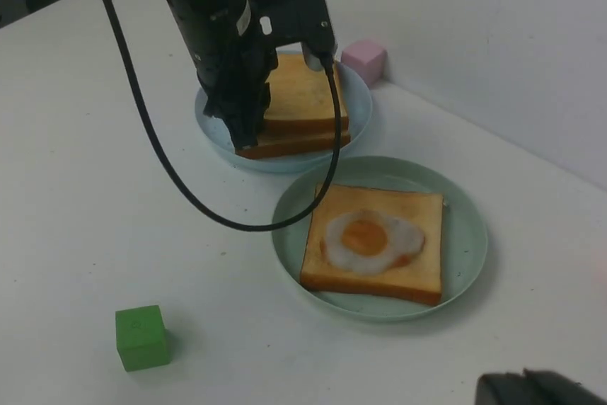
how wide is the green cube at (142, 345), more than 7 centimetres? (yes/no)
No.
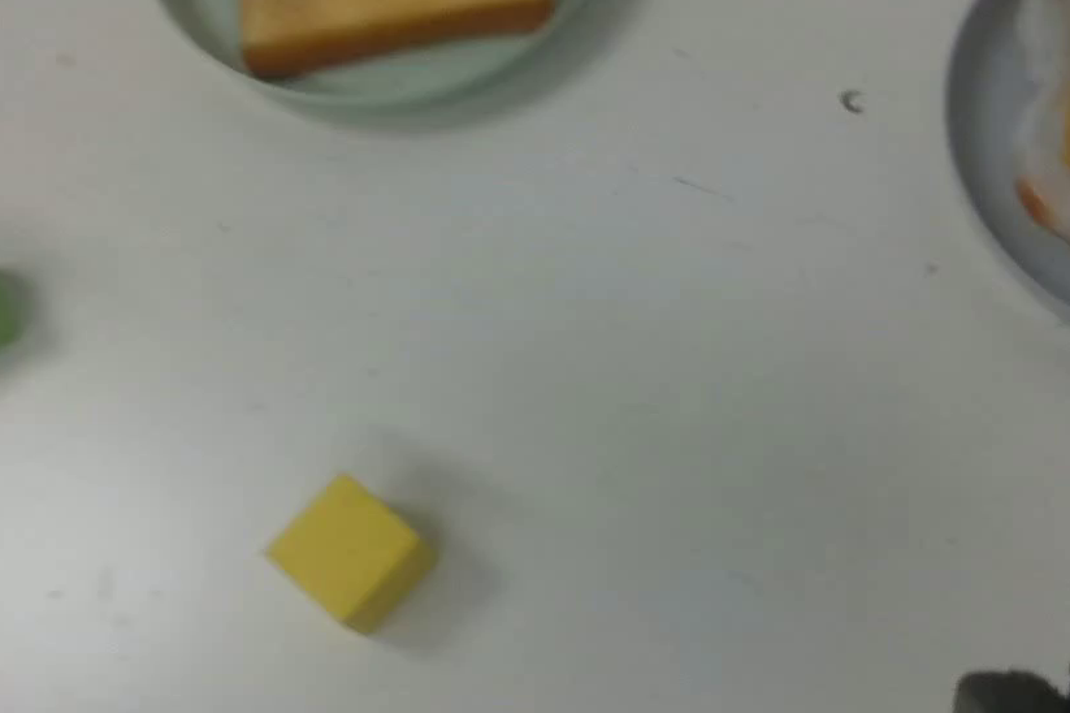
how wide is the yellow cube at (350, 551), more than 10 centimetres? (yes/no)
No.
